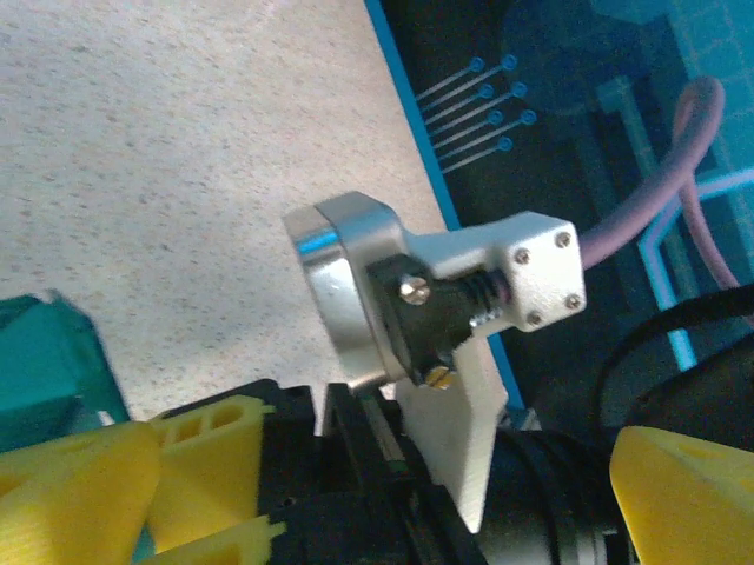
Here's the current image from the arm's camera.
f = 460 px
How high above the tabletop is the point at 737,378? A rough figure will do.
259 millimeters
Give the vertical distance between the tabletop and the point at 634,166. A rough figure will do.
222 millimeters
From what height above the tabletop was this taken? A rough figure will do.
261 millimeters
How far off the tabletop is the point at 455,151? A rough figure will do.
23 millimeters
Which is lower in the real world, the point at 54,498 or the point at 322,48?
the point at 322,48
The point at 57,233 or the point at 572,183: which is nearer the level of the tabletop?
the point at 57,233
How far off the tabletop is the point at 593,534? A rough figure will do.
217 millimeters
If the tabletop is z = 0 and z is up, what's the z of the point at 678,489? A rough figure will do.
248 millimeters
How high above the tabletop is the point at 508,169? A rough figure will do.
84 millimeters
